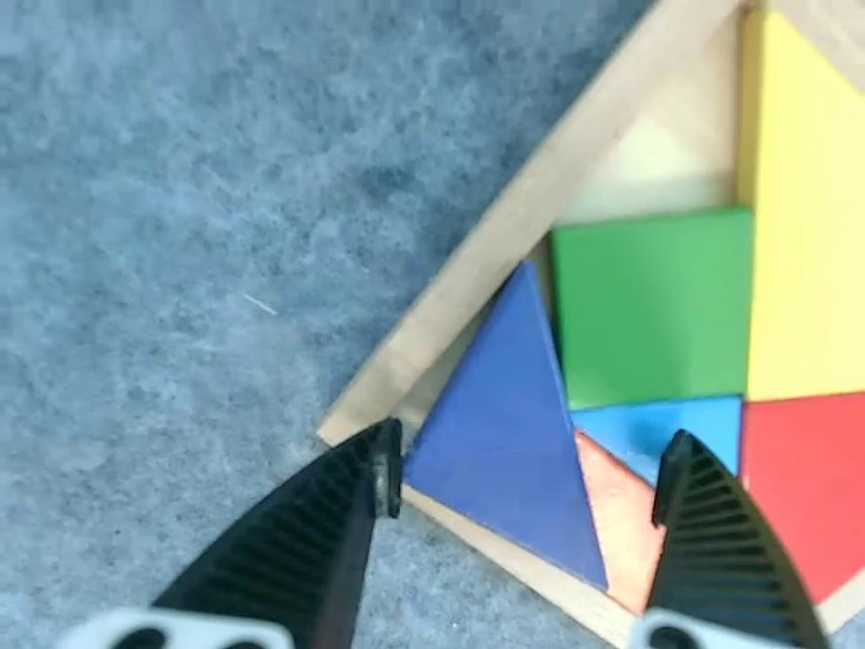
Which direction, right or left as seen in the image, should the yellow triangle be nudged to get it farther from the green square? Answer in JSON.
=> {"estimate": "right"}
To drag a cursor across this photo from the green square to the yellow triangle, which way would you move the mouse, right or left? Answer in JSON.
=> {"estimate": "right"}
